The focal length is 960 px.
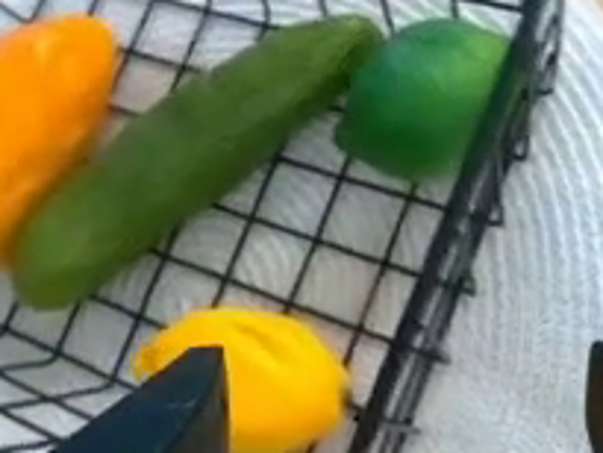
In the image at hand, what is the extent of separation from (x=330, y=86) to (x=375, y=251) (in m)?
0.062

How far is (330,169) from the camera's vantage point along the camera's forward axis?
0.363 m

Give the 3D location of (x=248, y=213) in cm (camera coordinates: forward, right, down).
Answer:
(36.9, -2.0, -0.5)

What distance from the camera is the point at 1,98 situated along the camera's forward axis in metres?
0.357

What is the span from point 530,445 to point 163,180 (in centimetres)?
15.6

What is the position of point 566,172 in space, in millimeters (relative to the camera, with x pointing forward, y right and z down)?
(332, 93, -19)

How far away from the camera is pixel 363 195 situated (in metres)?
0.355

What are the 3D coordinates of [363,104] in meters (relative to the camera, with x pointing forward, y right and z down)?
(0.320, 0.021, -0.041)

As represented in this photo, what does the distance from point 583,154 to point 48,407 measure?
22.6 cm

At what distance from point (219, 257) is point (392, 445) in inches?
3.88

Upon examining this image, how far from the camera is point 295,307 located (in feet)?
1.146

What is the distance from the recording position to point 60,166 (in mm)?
368

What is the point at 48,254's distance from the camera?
35.4 cm

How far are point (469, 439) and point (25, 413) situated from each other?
17.8cm

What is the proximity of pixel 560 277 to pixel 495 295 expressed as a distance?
23 millimetres

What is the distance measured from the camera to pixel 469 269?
12.91 inches

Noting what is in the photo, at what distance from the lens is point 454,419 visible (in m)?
0.324

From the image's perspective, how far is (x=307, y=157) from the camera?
36.8 centimetres
